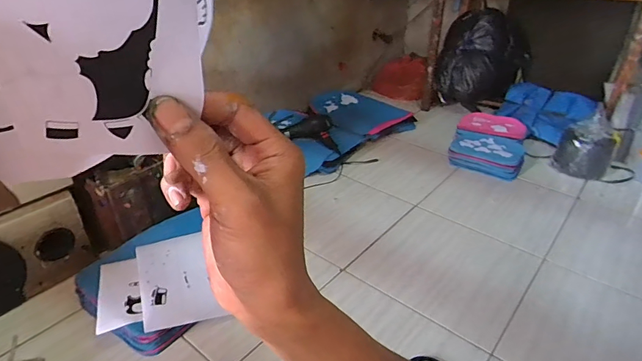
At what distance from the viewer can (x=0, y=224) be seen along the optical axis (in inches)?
36.01

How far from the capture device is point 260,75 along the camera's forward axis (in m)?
1.809

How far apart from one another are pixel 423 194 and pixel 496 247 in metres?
0.280

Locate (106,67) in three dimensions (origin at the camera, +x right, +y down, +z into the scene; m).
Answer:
(-0.091, -0.048, 0.175)

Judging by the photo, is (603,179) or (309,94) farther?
(309,94)

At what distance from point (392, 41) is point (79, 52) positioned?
2.214 m

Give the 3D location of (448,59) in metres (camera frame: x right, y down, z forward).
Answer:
(0.615, -0.585, 2.000)

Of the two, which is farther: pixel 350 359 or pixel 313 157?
pixel 313 157

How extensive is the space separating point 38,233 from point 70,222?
0.069m

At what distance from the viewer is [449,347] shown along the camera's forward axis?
89.1 cm

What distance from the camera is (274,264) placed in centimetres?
21.1

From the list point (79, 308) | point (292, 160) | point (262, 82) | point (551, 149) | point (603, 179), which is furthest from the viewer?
point (262, 82)

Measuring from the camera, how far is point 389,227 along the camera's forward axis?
1227mm

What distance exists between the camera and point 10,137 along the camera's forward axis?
0.160 metres

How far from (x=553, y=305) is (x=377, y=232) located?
0.482 meters

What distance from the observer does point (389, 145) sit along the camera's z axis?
177.1 centimetres

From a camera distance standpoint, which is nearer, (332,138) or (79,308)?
(79,308)

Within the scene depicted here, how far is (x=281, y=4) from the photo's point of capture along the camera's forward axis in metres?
1.762

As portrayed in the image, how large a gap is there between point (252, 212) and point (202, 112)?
6.1 cm

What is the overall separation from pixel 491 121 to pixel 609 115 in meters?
0.386

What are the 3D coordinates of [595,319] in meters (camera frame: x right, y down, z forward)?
(0.657, 0.333, 0.990)

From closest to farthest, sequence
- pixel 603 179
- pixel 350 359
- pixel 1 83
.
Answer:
1. pixel 1 83
2. pixel 350 359
3. pixel 603 179

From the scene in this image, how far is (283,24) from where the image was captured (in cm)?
185.9
